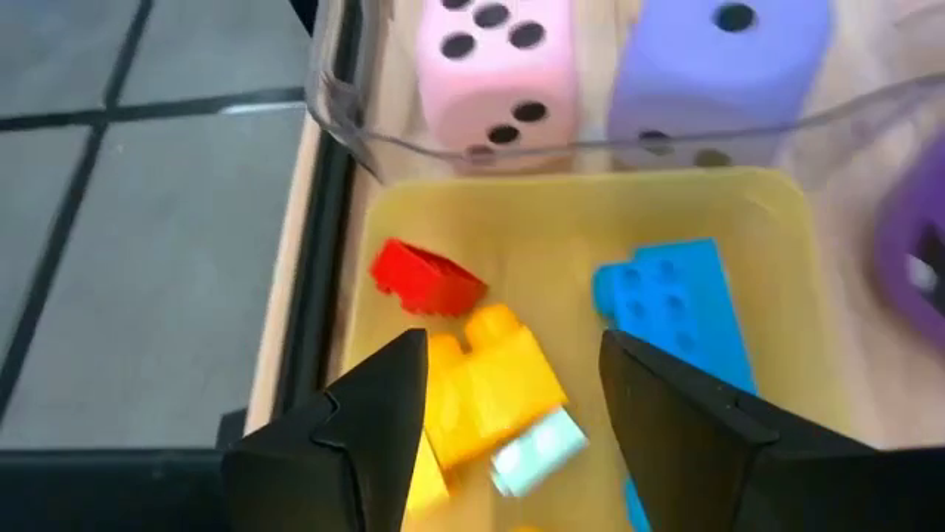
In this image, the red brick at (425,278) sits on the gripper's left.
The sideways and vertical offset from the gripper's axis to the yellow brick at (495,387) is 0.002 metres left and 0.067 metres down.
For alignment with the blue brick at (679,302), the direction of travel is right.
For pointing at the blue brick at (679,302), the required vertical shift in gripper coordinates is down.
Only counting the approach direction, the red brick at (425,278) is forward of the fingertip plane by 0.095 metres.
